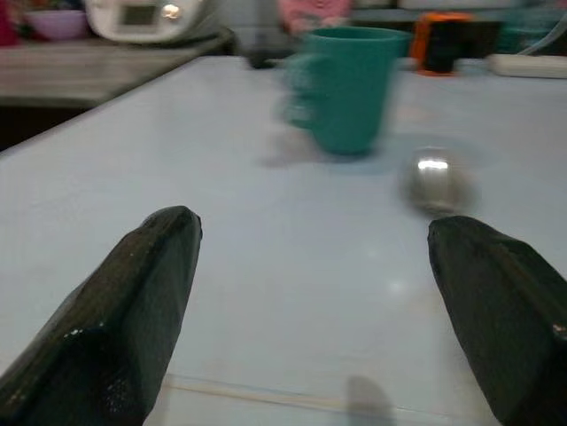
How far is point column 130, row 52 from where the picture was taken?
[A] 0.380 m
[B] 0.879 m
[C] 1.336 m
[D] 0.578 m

B

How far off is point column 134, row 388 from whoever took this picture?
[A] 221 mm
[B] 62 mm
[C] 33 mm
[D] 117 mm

B

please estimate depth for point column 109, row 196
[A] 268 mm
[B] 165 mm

A

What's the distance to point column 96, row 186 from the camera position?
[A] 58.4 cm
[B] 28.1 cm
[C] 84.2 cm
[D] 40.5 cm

B

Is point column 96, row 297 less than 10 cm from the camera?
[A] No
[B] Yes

B

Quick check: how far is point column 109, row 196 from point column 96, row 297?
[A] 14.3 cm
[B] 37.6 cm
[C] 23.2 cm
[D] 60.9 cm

C

